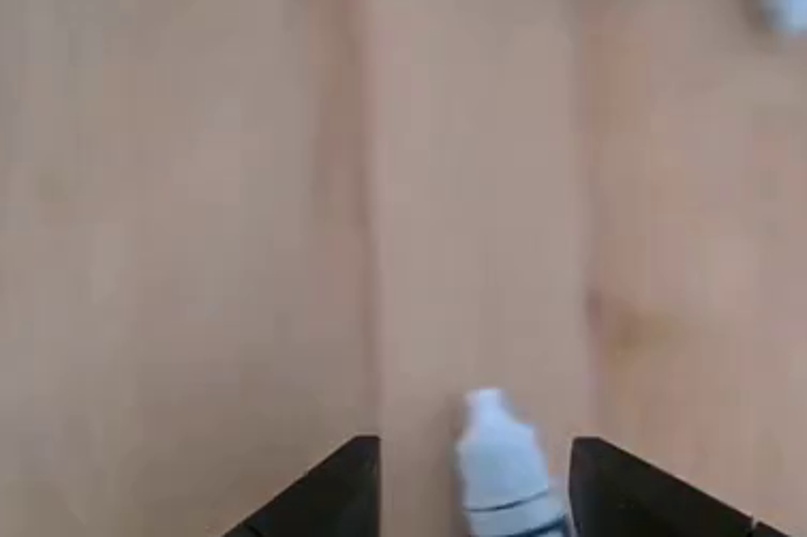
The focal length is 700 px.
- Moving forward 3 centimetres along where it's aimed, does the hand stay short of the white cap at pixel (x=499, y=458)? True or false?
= false
